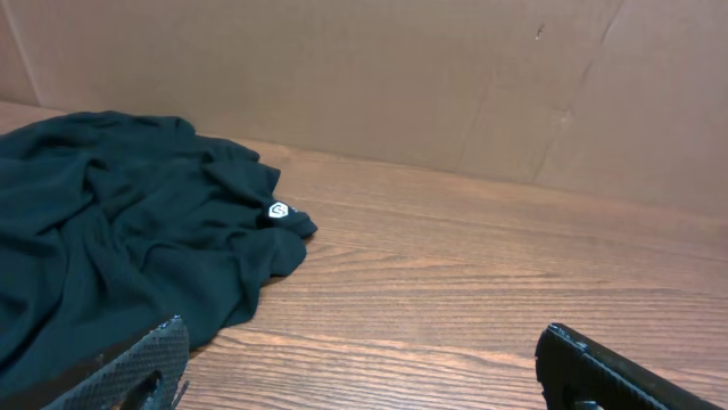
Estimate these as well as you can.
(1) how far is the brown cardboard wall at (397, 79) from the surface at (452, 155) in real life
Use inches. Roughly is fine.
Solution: 6 in or so.
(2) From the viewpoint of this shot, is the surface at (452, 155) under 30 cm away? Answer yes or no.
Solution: No.
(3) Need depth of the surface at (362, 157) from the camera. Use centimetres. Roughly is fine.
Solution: About 62 cm.
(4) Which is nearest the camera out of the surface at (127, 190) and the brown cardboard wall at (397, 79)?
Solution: The surface at (127, 190) sits closer.
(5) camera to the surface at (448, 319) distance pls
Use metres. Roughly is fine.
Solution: Looks like 0.34 m.
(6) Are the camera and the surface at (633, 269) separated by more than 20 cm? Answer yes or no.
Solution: Yes.
